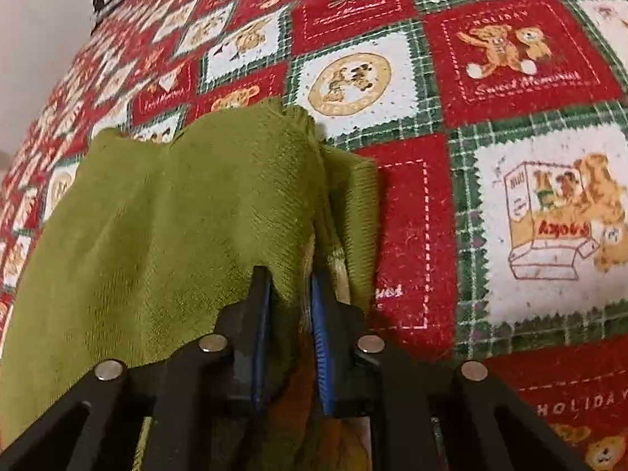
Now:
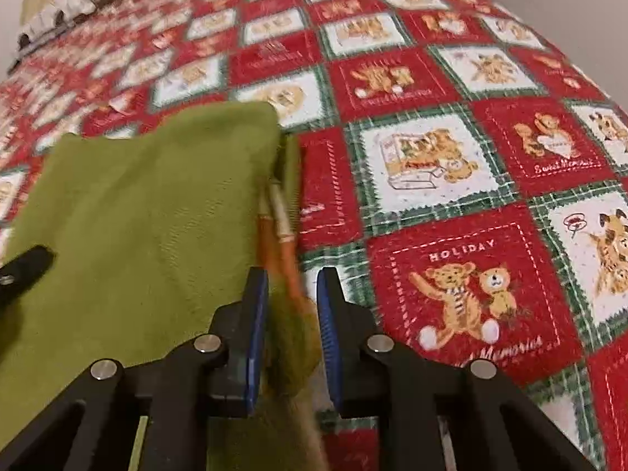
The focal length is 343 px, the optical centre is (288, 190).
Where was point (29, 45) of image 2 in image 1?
[105, 6]
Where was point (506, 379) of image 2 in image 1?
on the gripper
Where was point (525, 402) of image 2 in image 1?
on the gripper
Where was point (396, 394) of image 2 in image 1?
on the gripper
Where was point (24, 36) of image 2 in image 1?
out of view
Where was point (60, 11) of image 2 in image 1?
out of view
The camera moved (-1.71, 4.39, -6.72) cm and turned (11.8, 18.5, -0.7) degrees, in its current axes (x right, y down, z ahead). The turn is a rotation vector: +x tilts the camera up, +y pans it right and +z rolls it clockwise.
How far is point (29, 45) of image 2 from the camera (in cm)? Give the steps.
Match in image 1: (105, 6)
Lens distortion: too large to triangulate
Depth ≈ 109.3 cm
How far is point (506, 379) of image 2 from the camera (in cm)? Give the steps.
Match in image 1: it moves with the camera, so can't triangulate
Depth ≈ 5.7 cm
